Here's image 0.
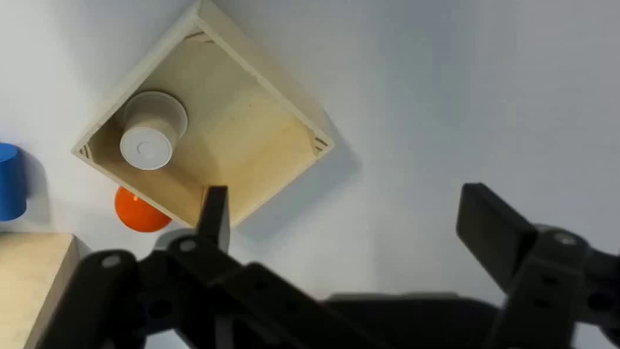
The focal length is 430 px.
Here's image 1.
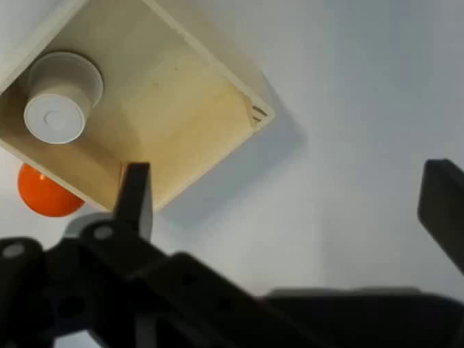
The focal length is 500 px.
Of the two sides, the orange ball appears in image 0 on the left.
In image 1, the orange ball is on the left.
